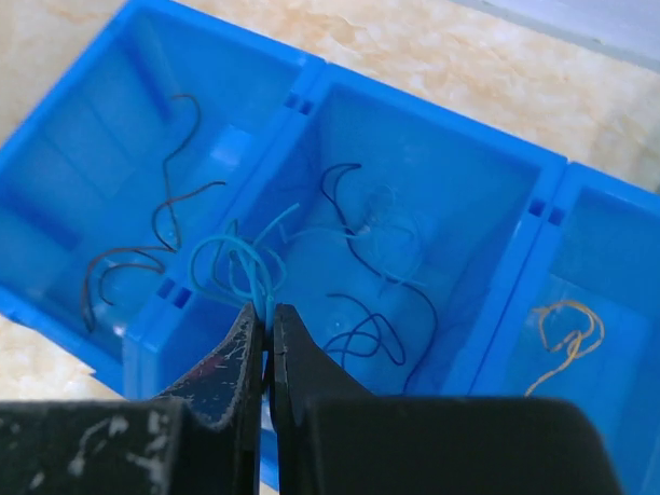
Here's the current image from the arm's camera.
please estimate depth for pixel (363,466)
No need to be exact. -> 3 cm.
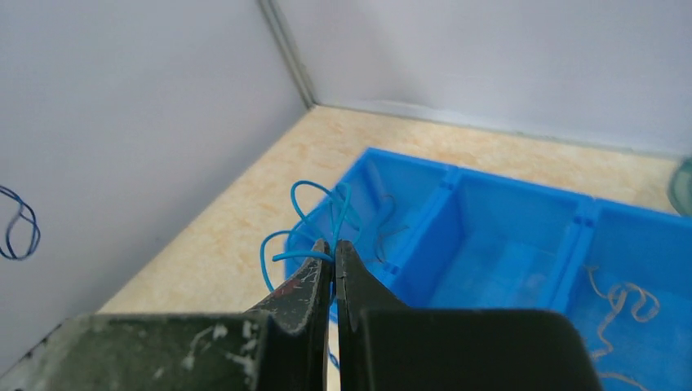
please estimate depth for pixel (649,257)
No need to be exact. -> 37 cm.
